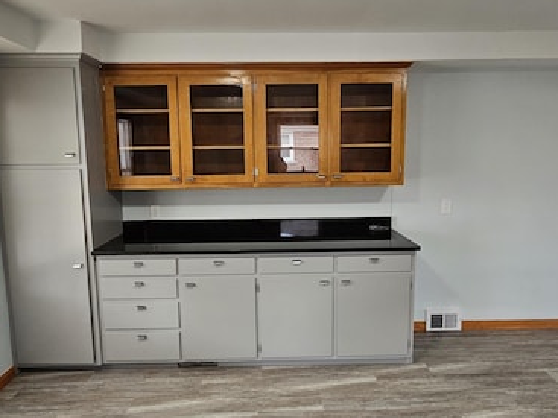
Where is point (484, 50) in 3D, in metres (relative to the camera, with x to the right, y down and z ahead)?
(1.43, -1.10, 2.88)

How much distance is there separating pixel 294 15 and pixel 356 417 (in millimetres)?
2407

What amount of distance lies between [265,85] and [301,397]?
211 cm

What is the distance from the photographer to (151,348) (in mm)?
2972

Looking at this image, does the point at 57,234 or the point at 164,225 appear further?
the point at 164,225

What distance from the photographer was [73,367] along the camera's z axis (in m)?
2.98

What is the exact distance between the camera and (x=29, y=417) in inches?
96.6

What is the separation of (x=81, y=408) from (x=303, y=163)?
2154 millimetres

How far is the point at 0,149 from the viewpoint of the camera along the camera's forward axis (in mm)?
2708

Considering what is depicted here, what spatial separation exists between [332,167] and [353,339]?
125 centimetres

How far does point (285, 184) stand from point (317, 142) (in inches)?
15.4

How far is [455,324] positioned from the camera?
355 centimetres

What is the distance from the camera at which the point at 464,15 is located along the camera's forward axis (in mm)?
2508

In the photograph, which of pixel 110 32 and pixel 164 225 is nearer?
pixel 110 32

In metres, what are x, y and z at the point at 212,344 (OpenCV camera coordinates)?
(-0.48, 0.97, 2.98)

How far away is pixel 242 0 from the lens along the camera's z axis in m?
2.23

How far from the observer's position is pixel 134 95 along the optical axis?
2.97 metres

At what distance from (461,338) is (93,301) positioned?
9.48ft

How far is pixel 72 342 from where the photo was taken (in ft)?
9.62

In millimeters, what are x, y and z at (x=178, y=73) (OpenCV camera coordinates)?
(-705, -954, 2903)
